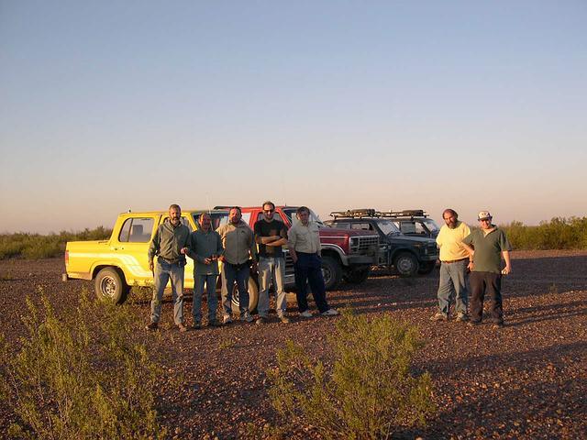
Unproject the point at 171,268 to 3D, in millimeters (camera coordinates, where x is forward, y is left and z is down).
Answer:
(9812, 1839, 729)

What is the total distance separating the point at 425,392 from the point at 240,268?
6279 millimetres

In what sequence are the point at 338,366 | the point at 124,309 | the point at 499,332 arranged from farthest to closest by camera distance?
the point at 499,332 > the point at 124,309 > the point at 338,366

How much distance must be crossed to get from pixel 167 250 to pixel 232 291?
1.43m

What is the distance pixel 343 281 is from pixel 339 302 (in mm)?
3283

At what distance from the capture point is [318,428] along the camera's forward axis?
4887 millimetres

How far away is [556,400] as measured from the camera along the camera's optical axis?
591 cm

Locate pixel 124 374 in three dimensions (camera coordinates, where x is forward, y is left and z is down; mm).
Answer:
(5668, 1480, 1351)

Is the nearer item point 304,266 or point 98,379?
point 98,379

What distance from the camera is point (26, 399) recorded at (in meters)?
5.70

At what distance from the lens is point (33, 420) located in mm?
4551

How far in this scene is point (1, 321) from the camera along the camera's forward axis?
1134 centimetres

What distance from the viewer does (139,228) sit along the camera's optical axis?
40.3ft

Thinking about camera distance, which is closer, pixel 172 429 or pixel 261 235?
pixel 172 429

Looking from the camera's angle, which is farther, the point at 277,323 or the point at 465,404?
the point at 277,323

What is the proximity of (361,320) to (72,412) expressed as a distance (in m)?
2.21

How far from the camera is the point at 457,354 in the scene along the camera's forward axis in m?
7.86

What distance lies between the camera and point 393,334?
16.2 feet

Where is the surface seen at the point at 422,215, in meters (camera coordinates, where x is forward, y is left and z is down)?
(19.61, -3.90, -0.12)

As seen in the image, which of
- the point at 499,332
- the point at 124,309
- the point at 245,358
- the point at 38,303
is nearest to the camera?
the point at 124,309

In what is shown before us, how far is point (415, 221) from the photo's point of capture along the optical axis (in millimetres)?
19328

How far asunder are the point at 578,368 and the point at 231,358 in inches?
156

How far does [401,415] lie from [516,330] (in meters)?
5.36
